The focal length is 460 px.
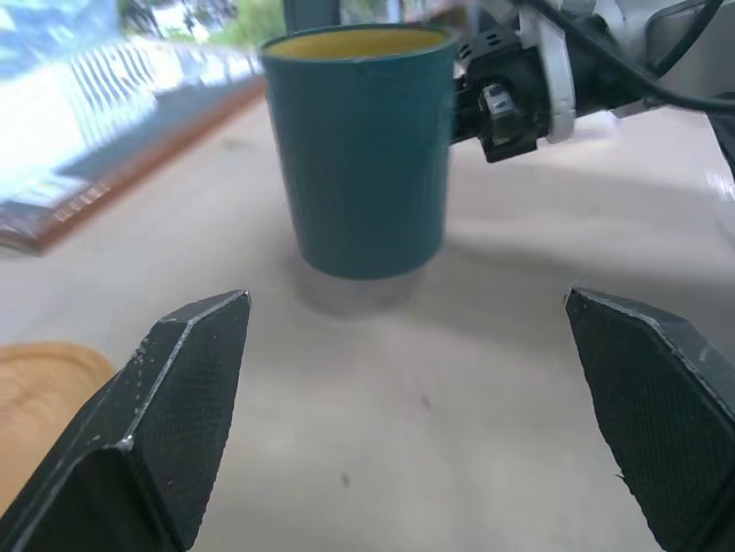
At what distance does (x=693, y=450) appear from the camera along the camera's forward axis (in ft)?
0.200

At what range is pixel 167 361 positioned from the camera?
2.56 inches

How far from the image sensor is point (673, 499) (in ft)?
0.212

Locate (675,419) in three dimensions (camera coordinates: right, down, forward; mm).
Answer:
(44, 20, 64)

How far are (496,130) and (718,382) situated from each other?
0.613 ft

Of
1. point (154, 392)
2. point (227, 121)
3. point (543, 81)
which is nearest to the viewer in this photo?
point (154, 392)

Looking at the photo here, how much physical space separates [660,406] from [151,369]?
75mm

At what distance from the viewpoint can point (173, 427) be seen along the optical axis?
2.54 inches

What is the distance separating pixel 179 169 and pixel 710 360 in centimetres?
43.8

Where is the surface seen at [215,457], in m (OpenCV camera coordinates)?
(-0.026, 0.030, 0.076)

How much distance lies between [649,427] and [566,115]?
0.185 meters

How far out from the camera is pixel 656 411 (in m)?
0.068

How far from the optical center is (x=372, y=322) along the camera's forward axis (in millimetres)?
239

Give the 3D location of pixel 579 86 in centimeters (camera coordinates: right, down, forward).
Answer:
(10.1, -9.1, 21.5)

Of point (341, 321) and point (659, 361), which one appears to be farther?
point (341, 321)

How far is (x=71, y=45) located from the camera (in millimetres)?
508

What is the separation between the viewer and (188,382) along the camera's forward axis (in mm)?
69

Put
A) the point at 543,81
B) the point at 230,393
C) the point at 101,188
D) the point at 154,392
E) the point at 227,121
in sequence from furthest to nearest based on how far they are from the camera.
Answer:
1. the point at 227,121
2. the point at 101,188
3. the point at 543,81
4. the point at 230,393
5. the point at 154,392

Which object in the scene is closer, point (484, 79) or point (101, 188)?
point (484, 79)

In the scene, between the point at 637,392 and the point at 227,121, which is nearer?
the point at 637,392

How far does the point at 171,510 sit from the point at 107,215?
36.1cm

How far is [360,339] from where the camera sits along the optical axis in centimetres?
23.1

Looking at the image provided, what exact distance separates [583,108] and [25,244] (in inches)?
15.03
